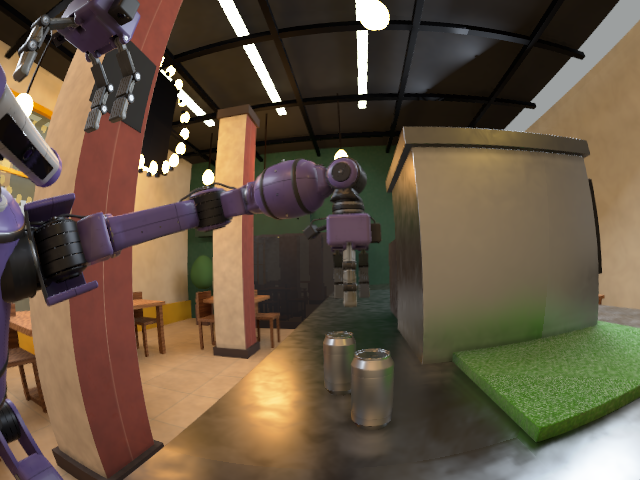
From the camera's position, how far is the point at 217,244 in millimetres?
3790

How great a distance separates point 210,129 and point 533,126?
6793 mm

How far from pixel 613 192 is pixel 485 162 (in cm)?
449.2

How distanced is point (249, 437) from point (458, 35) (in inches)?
165.27

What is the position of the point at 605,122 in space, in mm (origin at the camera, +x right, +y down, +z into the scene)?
(4339, -1786, 2639)

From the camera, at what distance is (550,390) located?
326mm

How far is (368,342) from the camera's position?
91.2 cm

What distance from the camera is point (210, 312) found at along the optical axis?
13.965ft

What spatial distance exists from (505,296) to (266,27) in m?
3.604

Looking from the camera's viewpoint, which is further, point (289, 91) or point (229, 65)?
point (289, 91)

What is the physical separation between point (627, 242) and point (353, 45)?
15.623 ft

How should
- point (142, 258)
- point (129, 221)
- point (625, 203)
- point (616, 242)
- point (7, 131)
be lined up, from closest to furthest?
point (7, 131)
point (129, 221)
point (625, 203)
point (616, 242)
point (142, 258)

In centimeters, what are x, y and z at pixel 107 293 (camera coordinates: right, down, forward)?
(-103.1, 26.0, 113.9)

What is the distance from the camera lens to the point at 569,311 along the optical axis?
596 mm

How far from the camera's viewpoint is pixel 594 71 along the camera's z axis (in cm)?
253.6

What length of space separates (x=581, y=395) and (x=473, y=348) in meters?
0.358

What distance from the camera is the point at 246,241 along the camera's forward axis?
3911 millimetres

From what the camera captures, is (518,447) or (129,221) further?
(129,221)

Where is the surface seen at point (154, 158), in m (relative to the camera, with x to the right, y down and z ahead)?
(-2.014, -0.992, 3.063)

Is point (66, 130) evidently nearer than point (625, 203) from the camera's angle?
Yes

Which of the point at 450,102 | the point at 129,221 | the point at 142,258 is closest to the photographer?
the point at 129,221

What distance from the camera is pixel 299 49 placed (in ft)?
10.641

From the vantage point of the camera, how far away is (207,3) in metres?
2.260
